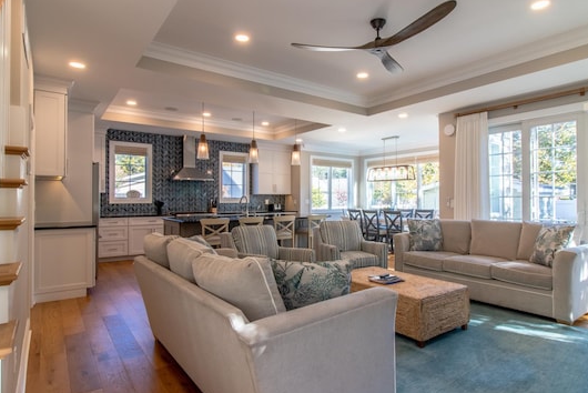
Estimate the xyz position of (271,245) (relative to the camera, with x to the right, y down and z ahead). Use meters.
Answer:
(-0.28, 0.63, 4.36)

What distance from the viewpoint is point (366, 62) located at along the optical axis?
167 inches

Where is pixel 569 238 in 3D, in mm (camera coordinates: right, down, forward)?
(2839, 429, 3353)

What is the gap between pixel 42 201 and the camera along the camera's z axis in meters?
4.60

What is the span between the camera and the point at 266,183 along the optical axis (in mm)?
8690

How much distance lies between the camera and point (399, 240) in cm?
465

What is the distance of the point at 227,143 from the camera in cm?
835

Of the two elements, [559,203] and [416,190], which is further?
[416,190]

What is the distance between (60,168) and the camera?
4167mm

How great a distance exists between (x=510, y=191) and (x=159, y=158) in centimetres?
666

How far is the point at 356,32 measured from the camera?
3.59 metres

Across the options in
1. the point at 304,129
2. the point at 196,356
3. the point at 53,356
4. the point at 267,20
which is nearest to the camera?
the point at 196,356

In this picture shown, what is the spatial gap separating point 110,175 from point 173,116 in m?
1.73

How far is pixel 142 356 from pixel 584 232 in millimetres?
5189

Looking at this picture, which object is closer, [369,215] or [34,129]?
[34,129]

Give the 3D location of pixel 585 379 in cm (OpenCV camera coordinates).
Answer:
(194, 122, 213)

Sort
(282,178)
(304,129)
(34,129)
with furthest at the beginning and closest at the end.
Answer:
(282,178), (304,129), (34,129)

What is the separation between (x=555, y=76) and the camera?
12.9 ft

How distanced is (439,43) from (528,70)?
1.13 meters

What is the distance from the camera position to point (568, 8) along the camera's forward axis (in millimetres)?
3064

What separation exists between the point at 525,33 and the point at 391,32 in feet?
4.67

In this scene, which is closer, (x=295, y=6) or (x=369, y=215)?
(x=295, y=6)

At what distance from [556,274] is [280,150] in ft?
22.0
